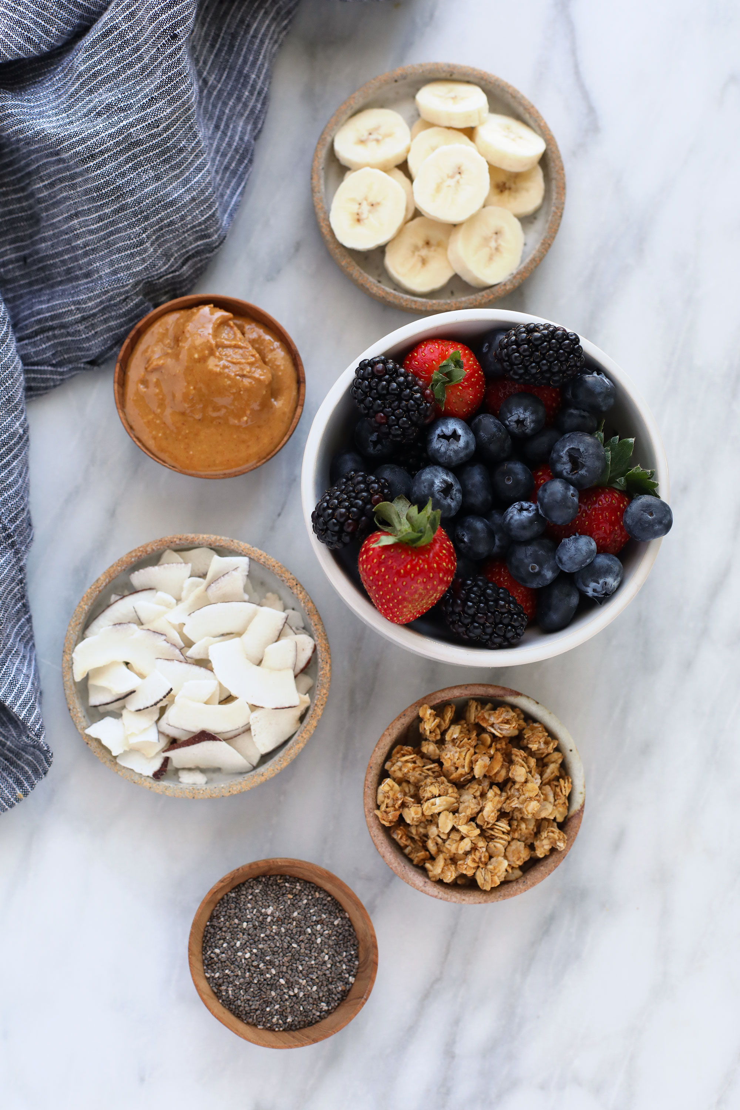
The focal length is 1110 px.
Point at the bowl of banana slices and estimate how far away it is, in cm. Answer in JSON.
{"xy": [438, 187], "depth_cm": 46.6}
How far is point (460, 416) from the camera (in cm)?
41.8
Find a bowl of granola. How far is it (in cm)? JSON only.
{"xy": [475, 793], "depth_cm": 45.2}
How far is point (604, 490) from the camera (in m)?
0.409
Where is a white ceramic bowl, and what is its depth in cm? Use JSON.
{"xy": [341, 435], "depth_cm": 43.5}
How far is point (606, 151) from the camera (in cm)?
50.6
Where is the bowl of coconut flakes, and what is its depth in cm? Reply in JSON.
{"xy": [195, 666], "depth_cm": 46.5}
